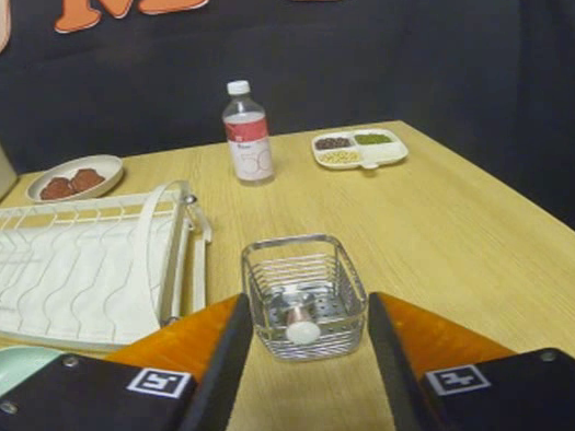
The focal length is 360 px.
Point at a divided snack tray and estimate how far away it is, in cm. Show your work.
Pixel: (355, 153)
Edge pixels: (313, 152), (406, 145)
Size in pixels = sqrt((406 - 313)**2 + (152 - 145)**2) = 93 px
Actual size ~ 15.9 cm
Distance = focal length * actual size / size in pixels = 360 * 15.9 / 93 = 61.5 cm
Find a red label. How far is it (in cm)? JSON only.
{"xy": [248, 131], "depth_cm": 47.6}
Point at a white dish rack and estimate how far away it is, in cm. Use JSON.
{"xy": [43, 274], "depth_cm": 33.9}
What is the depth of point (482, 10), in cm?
64.2
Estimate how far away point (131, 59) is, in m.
0.613
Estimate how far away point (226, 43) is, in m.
0.631
